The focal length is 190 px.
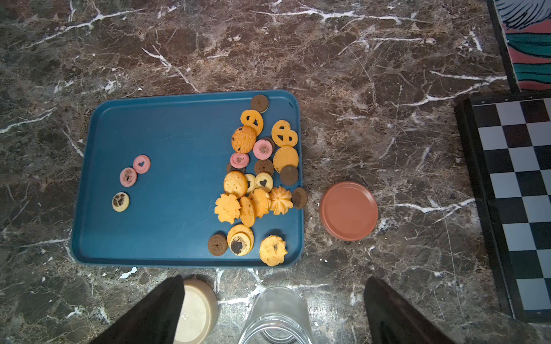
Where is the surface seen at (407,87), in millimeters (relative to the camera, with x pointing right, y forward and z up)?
(230, 328, 143)

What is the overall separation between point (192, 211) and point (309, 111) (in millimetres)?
254

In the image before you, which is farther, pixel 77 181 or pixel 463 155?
pixel 77 181

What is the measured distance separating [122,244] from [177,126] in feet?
0.67

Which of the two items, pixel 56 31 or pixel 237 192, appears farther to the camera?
pixel 56 31

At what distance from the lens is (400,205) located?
296 millimetres

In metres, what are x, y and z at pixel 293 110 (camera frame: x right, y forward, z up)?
(0.036, 0.333, 0.106)

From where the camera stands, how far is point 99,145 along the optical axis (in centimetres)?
35.1

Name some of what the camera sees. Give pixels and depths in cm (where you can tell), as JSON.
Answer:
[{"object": "terracotta lid", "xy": [348, 211], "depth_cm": 28.2}, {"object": "beige lid", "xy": [197, 312], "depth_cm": 27.8}, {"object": "blue tray", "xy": [179, 238], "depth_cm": 31.0}, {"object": "empty clear jar", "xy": [277, 318]}]

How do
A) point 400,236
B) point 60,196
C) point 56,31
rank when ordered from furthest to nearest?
point 56,31 → point 60,196 → point 400,236

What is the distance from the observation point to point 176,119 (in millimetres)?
348

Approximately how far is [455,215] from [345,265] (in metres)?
0.18

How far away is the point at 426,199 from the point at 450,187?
0.04 metres

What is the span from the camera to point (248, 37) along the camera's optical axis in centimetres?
37.1

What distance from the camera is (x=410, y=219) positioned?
291mm

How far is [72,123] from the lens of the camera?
369 mm

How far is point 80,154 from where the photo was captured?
356 millimetres

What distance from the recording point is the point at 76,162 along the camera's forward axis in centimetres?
35.4
